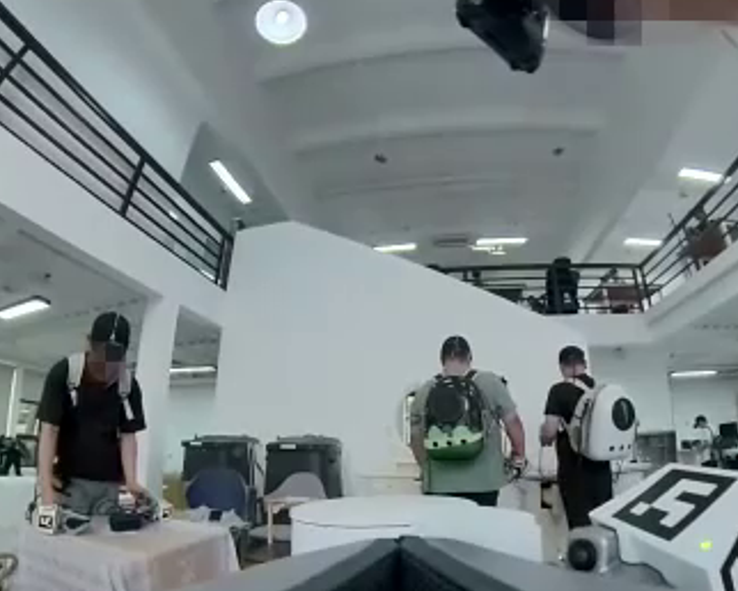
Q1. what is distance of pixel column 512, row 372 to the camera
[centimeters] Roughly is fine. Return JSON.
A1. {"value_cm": 254}

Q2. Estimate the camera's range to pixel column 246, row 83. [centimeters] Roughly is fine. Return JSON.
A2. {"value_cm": 352}

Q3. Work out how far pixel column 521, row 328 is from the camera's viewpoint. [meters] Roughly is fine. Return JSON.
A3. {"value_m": 2.70}

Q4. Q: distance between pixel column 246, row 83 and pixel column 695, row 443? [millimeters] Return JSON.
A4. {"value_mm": 7332}

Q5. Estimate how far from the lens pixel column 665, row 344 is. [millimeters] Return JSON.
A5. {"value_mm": 3597}

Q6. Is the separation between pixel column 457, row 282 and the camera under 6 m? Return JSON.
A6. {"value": true}

